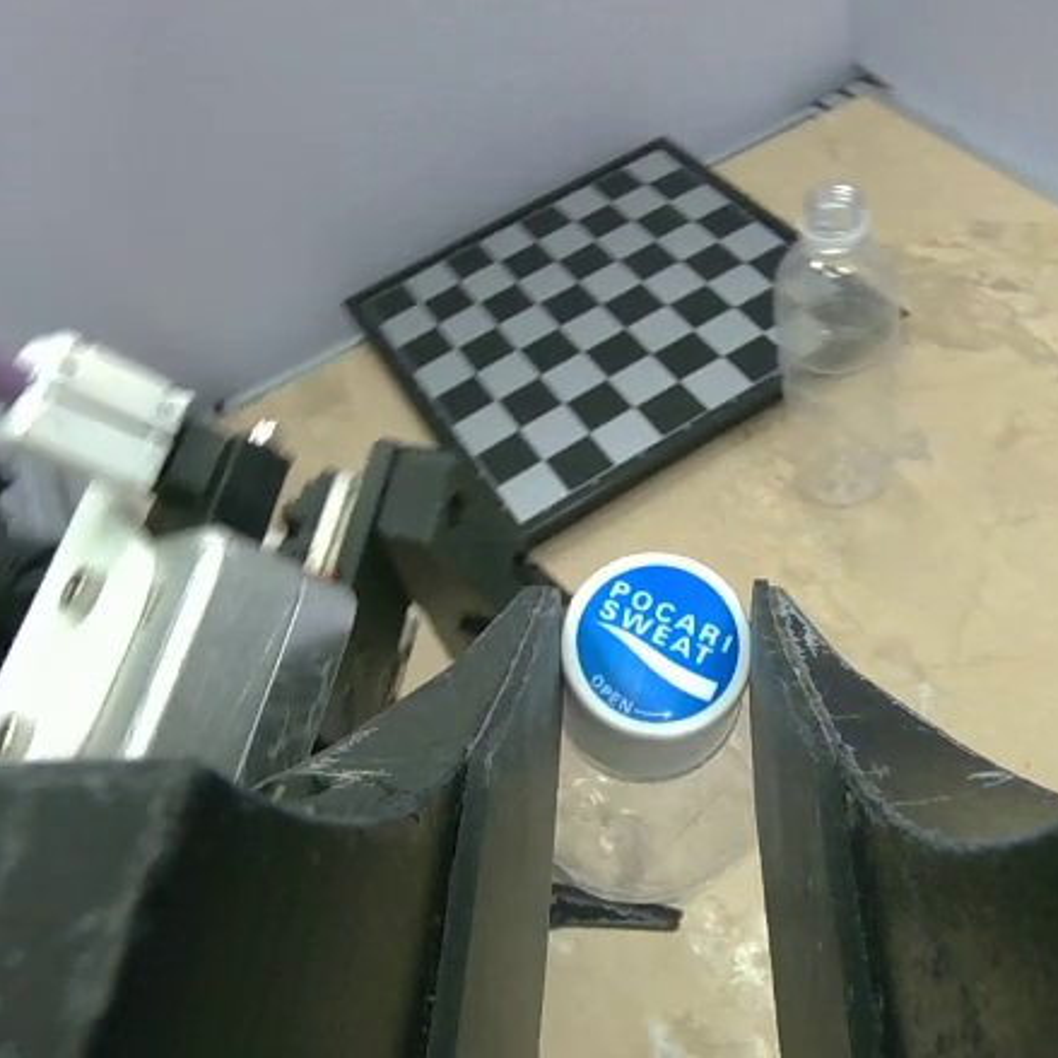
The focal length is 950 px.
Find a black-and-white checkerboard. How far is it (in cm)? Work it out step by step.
Location: (577, 345)
Edges: (431, 426), (782, 224)
Size in the image = sqrt((782 - 431)^2 + (426 - 224)^2) = 405 px
True size: about 30.7 cm
Distance = focal length * true size / size in the image = 950 * 30.7 / 405 = 72.0 cm
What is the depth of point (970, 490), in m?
0.579
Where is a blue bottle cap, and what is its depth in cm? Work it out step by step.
Location: (656, 630)
Edges: (656, 553), (656, 777)
Size in the image = 777 - 553 = 224 px
True size: about 3.2 cm
Distance = focal length * true size / size in the image = 950 * 3.2 / 224 = 13.6 cm
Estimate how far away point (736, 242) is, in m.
0.728
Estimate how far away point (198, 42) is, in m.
0.610
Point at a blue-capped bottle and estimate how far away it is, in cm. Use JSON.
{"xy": [678, 719], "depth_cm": 12.5}
